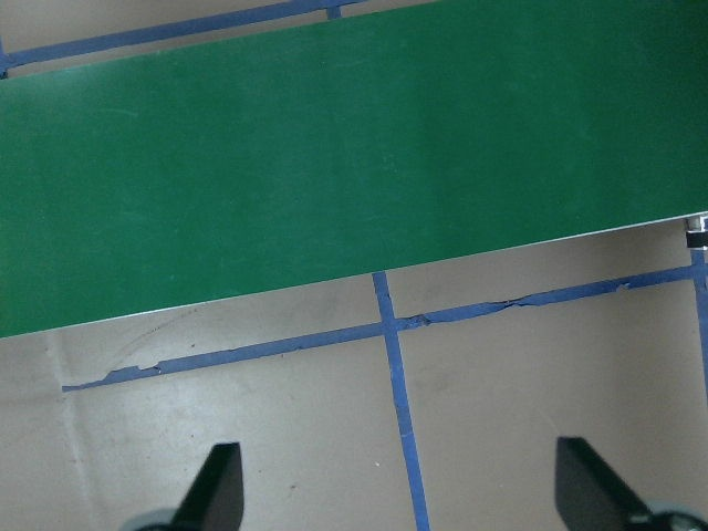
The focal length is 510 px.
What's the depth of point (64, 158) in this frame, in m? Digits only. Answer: 0.301
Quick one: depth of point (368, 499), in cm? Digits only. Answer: 40.2
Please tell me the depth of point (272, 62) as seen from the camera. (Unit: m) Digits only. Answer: 0.299
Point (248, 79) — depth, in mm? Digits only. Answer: 299
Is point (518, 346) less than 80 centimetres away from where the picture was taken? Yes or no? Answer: yes
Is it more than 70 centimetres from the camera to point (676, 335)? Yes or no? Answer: no
